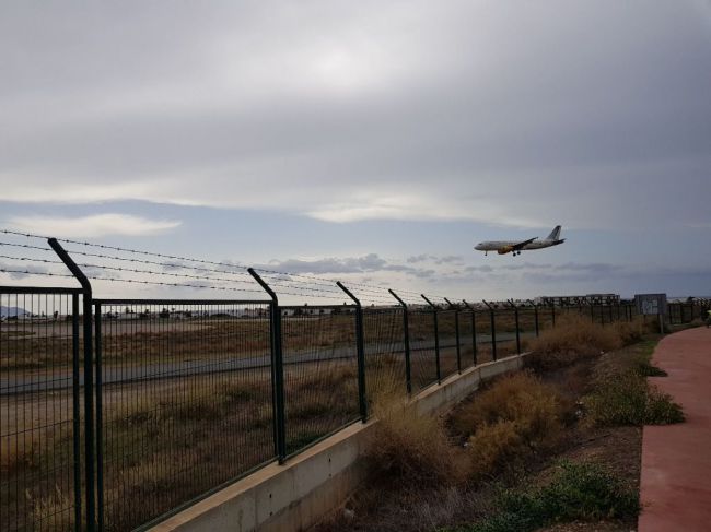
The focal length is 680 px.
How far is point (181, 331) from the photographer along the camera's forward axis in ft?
20.5

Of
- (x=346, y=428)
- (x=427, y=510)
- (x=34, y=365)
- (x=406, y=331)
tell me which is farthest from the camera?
(x=406, y=331)

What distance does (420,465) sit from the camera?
32.8ft

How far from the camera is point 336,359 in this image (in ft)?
33.9

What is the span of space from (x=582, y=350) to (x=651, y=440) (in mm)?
15400

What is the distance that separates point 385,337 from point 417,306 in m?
2.22

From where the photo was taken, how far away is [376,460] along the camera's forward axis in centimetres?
1028

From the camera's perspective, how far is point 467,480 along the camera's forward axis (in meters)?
10.2

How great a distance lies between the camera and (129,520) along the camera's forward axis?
18.6ft

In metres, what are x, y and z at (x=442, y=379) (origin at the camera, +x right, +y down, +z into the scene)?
(2.10, 2.75, 16.42)

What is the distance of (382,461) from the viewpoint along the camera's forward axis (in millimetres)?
10227

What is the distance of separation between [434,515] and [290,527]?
1.70m

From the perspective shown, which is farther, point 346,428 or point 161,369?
point 346,428

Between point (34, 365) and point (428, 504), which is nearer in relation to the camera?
point (34, 365)

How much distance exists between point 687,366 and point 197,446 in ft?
54.2

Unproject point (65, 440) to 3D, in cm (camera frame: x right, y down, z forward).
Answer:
(-213, 128, 498)

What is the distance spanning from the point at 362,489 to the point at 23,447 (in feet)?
19.8

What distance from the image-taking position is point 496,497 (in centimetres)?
790

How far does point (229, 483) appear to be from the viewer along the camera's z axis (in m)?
6.97

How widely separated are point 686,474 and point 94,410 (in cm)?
659

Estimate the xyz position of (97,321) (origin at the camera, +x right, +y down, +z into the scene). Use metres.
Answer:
(-1.96, 0.42, 5.18)

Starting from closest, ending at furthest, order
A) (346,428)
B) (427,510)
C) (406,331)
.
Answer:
(427,510), (346,428), (406,331)

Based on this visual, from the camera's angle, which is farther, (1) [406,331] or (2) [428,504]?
(1) [406,331]
